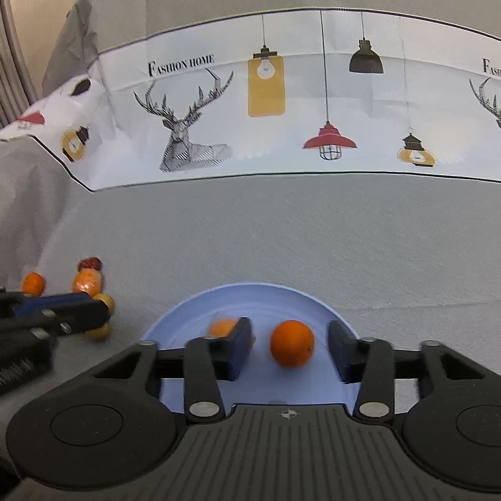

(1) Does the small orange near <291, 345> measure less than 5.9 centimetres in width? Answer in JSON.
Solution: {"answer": true}
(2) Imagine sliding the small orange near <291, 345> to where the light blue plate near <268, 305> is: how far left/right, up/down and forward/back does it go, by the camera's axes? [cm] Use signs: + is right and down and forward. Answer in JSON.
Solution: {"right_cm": -2.0, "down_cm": -2.5, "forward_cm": 3.8}
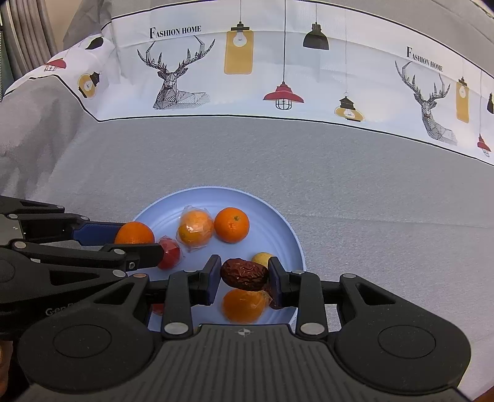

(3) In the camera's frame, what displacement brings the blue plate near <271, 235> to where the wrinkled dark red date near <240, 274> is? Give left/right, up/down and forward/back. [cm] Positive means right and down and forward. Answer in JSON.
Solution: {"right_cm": -3.2, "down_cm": 1.0, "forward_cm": -11.6}
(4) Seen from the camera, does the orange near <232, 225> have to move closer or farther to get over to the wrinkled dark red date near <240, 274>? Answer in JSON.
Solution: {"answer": "closer"}
